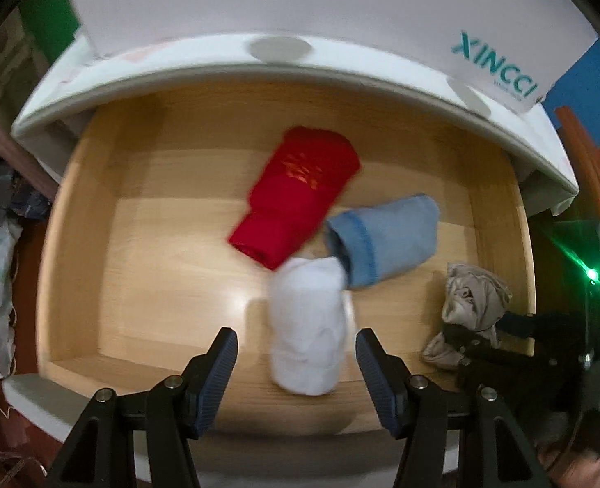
white roll pixel = (306, 322)
the open wooden drawer at (168, 268) camera range = 20 centimeters.
sensor-to-surface at (448, 317) distance = 16 centimeters.
the surface at (501, 310) depth estimate = 15 centimeters.
the red roll at (300, 194) to the surface at (402, 394) dist = 14 centimeters.
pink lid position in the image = Can't see any pink lid.
sensor-to-blue roll distance = 17 centimeters.
